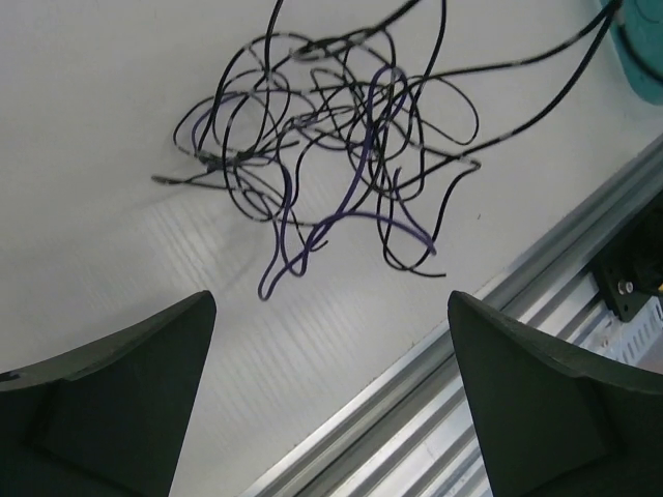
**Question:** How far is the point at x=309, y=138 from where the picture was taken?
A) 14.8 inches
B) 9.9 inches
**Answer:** B

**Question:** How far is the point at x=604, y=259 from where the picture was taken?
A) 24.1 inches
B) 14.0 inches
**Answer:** B

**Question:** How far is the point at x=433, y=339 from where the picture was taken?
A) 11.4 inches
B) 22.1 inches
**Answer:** A

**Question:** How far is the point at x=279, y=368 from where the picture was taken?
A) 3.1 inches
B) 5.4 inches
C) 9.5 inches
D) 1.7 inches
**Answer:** C

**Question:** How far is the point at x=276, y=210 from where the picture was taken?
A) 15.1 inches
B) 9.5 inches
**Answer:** B

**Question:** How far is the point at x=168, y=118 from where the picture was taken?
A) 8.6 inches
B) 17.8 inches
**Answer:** A

